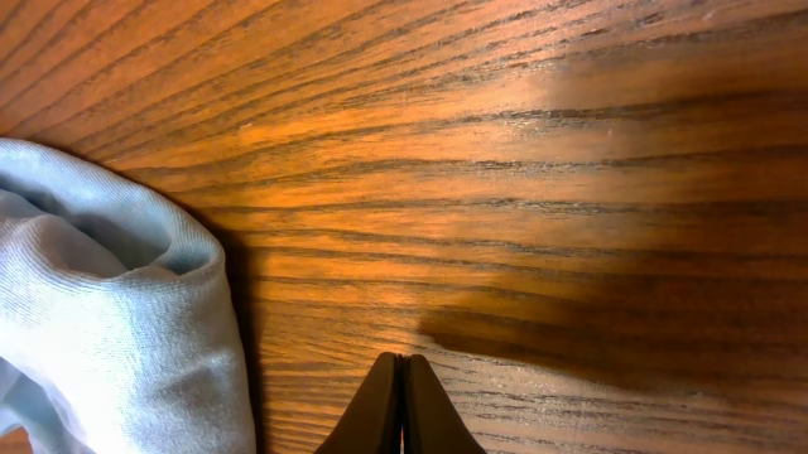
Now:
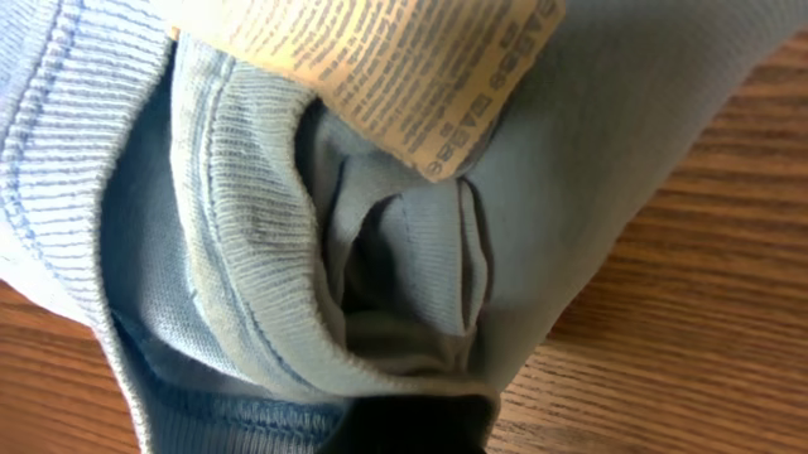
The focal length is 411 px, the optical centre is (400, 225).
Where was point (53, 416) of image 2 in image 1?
out of view
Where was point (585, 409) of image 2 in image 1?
out of view
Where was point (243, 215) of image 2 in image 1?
out of view
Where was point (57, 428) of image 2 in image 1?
out of view
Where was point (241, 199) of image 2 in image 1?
out of view
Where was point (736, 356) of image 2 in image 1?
out of view
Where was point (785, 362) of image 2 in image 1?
out of view
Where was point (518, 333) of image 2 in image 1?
out of view
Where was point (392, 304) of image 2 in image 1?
out of view
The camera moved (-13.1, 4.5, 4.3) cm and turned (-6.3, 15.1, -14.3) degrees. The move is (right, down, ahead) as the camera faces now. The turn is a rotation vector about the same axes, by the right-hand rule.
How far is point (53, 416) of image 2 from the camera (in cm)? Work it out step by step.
Same point in image 1: out of view, so can't triangulate
Depth ~ 17.6 cm
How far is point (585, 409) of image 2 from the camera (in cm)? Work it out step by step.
Same point in image 1: out of view, so can't triangulate
Depth ~ 10.5 cm
